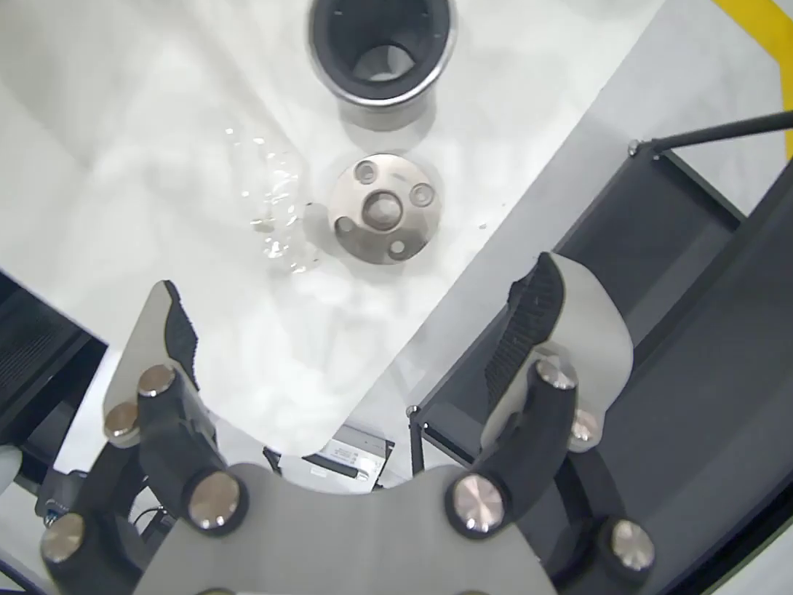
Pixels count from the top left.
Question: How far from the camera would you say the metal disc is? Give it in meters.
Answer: ~0.176m.

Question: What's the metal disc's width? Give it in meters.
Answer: ~0.056m.

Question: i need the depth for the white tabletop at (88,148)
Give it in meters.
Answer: ~0.208m.

